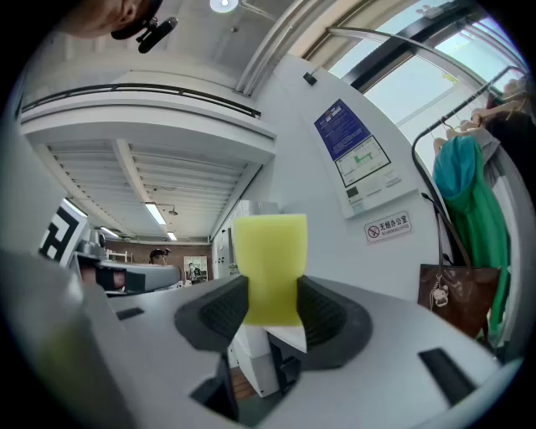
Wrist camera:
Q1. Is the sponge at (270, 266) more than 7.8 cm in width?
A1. no

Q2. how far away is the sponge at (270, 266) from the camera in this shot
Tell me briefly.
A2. Along the camera's viewing axis, the sponge at (270, 266) is 10.0 cm out.

